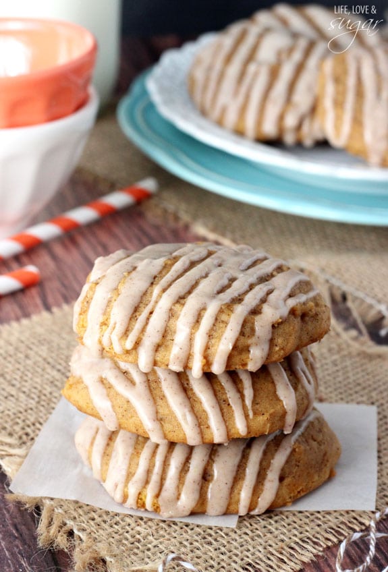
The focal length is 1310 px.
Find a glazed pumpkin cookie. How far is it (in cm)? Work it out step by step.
Position in the image: (211, 468)
Edges: (94, 470), (335, 464)
Size in the image = sqrt((335 - 94)**2 + (470 - 464)**2) = 241 px
Actual size ~ 7.2 cm
Depth = focal length * actual size / size in the image = 1310 * 7.2 / 241 = 39.1 cm
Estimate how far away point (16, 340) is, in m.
0.480
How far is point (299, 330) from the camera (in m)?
0.374
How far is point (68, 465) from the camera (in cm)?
40.7
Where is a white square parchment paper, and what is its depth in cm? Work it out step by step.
Position in the image: (81, 484)
Edges: (19, 471), (375, 463)
Size in the image = sqrt((375 - 19)**2 + (471 - 463)**2) = 356 px
Actual size ~ 11.1 cm
Depth = focal length * actual size / size in the image = 1310 * 11.1 / 356 = 40.8 cm
